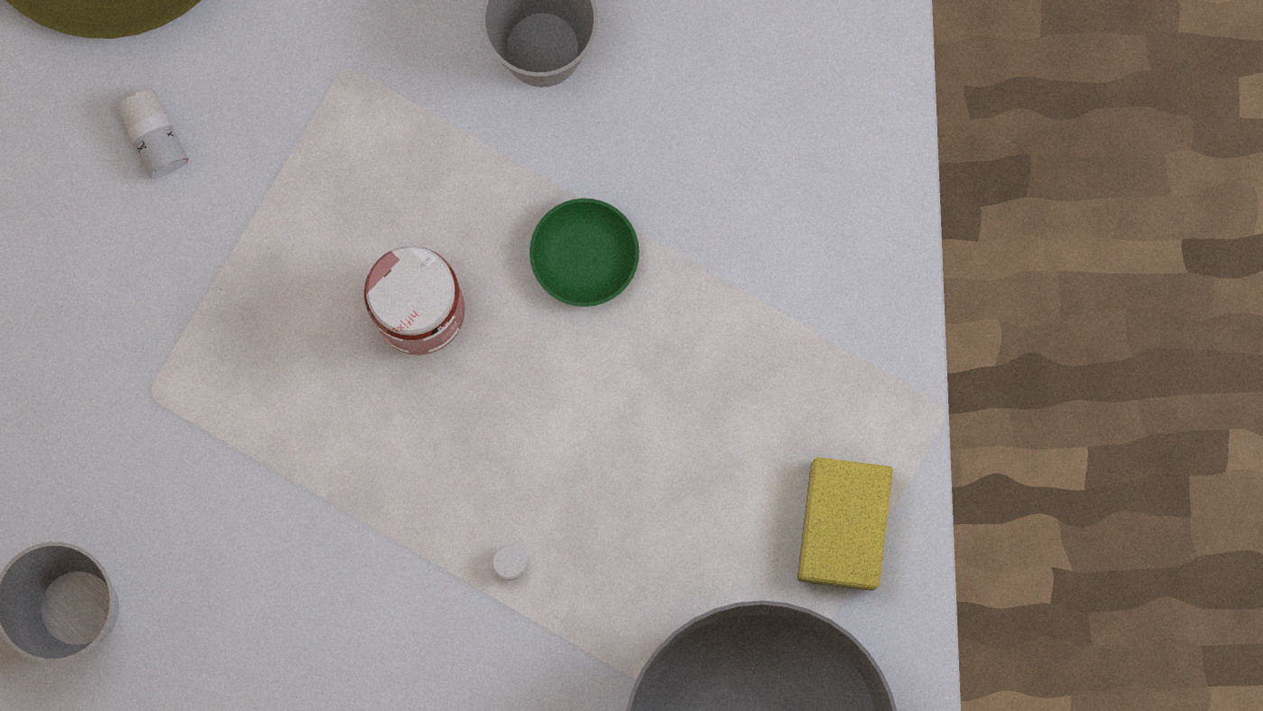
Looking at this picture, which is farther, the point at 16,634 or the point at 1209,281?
the point at 1209,281

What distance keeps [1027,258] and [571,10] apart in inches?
31.85

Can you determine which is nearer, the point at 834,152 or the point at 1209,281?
the point at 834,152

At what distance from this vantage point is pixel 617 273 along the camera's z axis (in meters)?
2.369

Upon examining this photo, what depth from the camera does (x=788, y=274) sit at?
237.8 centimetres

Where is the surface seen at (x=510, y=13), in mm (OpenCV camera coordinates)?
(-93, -263, 2367)

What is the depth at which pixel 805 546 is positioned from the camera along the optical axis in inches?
91.10

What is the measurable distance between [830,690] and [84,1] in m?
0.783

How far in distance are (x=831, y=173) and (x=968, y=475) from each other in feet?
2.252

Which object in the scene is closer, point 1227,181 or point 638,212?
point 638,212

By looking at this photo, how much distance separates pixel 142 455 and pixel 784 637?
509 millimetres

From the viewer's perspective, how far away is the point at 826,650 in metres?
2.337

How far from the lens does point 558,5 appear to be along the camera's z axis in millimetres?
2375

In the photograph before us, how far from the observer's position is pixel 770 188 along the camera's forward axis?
238.6 centimetres

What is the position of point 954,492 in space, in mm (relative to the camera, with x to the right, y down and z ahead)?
(314, 133, 2998)

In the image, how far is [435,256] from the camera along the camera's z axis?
226.2 cm

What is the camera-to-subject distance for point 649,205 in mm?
2384

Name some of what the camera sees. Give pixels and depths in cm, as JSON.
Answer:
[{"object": "battery", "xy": [152, 133], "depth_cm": 235.5}]
